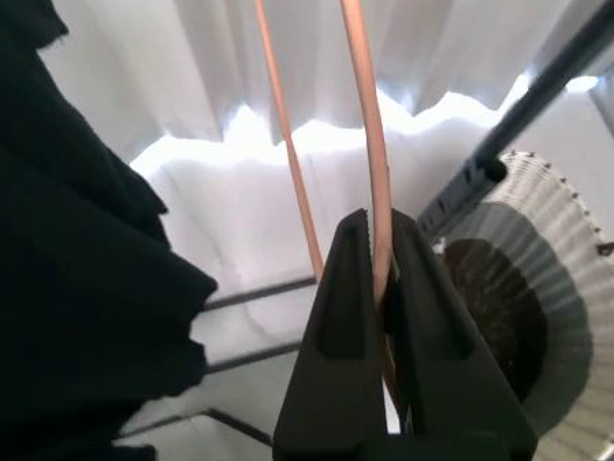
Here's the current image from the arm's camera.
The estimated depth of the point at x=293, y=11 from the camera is 82.8 cm.
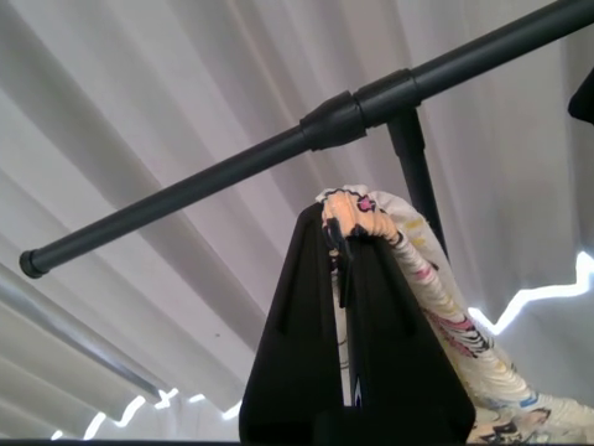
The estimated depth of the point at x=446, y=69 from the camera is 23.9 cm.
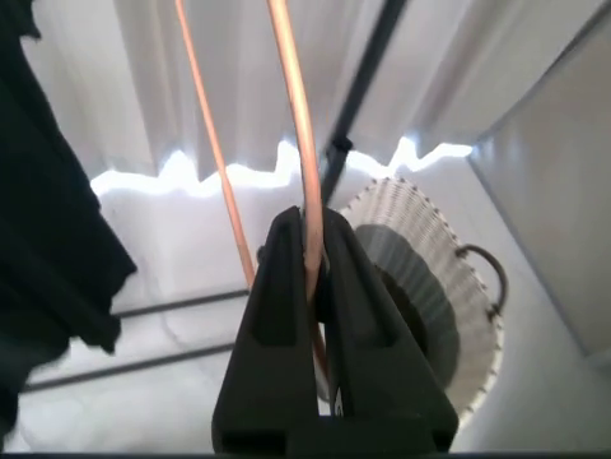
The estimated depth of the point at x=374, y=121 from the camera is 132.6 cm.
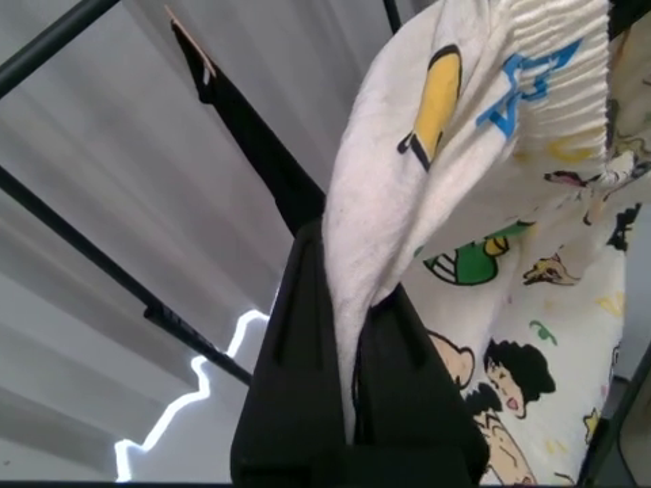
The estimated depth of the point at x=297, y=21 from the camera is 126.7 cm.
